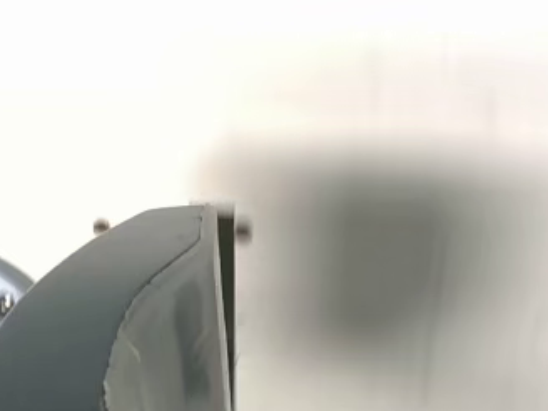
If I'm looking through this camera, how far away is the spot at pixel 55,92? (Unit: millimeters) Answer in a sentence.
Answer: Along the camera's viewing axis, the spot at pixel 55,92 is 269mm out.
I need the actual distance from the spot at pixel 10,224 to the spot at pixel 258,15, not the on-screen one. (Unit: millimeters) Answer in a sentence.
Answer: Measured in 3D, the distance from the spot at pixel 10,224 to the spot at pixel 258,15 is 144mm.
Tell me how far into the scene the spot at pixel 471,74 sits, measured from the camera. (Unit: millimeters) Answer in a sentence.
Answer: Measured from the camera, the spot at pixel 471,74 is 262mm away.
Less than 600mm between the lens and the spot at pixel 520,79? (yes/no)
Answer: yes
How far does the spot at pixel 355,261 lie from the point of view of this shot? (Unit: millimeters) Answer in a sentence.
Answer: Relative to the camera, the spot at pixel 355,261 sits at a depth of 294mm.
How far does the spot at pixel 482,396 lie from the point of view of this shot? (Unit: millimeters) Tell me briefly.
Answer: The spot at pixel 482,396 is at a depth of 319mm.
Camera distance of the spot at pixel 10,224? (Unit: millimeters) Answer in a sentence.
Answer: The spot at pixel 10,224 has a depth from the camera of 292mm.
